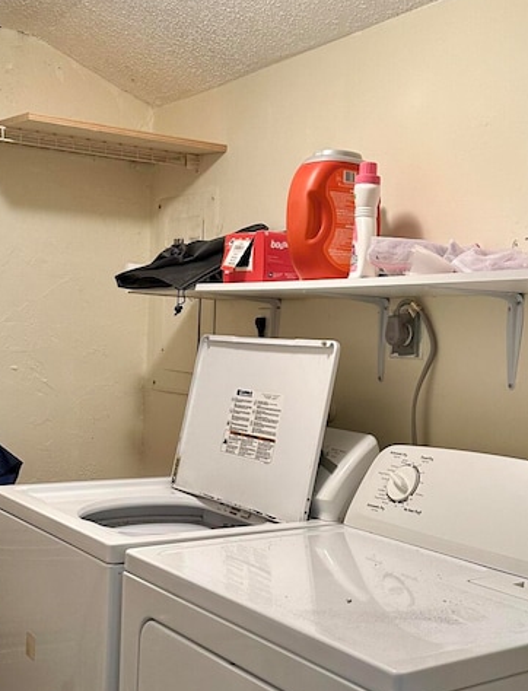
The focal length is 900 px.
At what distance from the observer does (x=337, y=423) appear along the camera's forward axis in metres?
2.42

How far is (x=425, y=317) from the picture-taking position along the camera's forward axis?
2.14 m

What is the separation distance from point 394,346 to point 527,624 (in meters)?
0.99

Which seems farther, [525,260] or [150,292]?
[150,292]

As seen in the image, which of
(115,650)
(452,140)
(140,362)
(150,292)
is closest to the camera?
(115,650)

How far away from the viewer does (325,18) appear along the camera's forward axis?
7.64ft

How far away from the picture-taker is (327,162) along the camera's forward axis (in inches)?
82.3

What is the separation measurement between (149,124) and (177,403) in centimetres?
101

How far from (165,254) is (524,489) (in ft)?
4.30

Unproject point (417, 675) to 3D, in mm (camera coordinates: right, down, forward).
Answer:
(192, 412, 1108)

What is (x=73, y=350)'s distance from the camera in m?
3.06

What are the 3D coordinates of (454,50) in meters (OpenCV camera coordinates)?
(0.44, -0.68, 2.07)

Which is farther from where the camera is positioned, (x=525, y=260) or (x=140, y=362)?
(x=140, y=362)

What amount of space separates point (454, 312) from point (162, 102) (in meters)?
1.57

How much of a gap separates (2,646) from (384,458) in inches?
39.8

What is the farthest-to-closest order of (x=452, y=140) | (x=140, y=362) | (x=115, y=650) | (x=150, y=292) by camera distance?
(x=140, y=362), (x=150, y=292), (x=452, y=140), (x=115, y=650)

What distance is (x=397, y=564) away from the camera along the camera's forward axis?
164cm

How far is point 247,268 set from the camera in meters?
2.30

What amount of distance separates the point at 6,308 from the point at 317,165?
4.28 ft

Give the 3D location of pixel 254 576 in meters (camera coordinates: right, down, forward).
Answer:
(-0.02, 0.39, 1.51)

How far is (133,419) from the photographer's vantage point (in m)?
3.20

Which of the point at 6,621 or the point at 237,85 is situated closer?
the point at 6,621

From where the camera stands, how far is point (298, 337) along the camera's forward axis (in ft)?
8.55
